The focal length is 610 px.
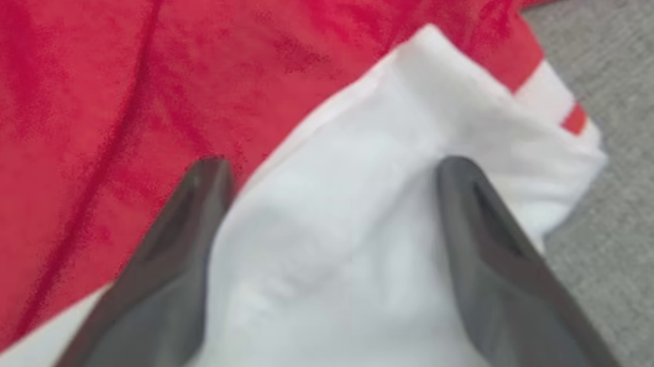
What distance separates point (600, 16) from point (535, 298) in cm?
6.0

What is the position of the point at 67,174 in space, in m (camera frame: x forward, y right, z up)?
(0.100, -0.042, 0.001)

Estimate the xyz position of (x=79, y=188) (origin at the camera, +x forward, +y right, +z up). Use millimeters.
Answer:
(100, -39, -1)

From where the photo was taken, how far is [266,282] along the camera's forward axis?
9.2 centimetres

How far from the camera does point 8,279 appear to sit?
0.318 ft

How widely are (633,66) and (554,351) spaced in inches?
2.40

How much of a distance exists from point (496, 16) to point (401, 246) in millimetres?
41

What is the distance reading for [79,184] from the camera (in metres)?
0.10

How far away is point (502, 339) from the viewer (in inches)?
3.03

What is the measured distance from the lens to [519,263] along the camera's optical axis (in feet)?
0.26

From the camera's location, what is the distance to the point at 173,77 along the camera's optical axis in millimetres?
105

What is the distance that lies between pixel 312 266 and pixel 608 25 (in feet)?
0.23

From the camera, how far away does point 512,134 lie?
0.313 feet

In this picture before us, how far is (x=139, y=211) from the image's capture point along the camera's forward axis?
10.2 centimetres

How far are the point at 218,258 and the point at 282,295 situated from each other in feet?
0.04

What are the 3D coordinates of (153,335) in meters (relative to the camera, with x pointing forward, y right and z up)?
(0.076, -0.021, -0.018)

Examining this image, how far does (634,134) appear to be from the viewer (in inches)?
4.04

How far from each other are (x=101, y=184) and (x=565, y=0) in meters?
0.09
